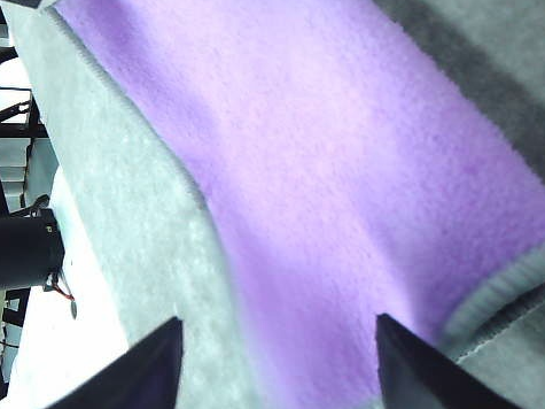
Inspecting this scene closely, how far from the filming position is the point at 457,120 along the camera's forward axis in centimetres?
12.1

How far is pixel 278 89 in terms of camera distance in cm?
17.9

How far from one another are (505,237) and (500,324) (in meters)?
0.020

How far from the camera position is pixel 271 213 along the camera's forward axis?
0.185m

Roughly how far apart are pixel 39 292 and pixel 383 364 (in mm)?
482

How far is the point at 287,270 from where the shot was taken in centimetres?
17.8

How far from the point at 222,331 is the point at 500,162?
0.522 feet

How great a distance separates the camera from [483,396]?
86 millimetres

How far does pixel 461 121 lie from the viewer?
12.1 centimetres

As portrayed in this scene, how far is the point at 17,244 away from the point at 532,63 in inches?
16.12

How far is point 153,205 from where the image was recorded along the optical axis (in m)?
0.287

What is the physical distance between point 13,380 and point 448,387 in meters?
0.707

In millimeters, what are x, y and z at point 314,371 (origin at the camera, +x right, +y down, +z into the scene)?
(13, 50, 155)

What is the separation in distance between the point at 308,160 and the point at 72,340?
34.6 centimetres

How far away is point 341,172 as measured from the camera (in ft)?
0.501

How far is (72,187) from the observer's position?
40.2 cm

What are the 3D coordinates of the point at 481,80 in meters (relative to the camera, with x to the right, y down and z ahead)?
(0.051, -0.030, 0.127)

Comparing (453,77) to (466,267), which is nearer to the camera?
(466,267)

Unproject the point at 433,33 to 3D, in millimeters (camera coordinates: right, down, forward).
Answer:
(42, -45, 137)

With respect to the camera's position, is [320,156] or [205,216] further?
[205,216]

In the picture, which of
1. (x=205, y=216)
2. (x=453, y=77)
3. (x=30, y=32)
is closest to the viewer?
(x=453, y=77)

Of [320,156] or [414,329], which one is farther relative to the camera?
[320,156]

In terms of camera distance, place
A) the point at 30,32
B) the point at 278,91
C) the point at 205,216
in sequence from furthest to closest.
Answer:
the point at 30,32 > the point at 205,216 > the point at 278,91
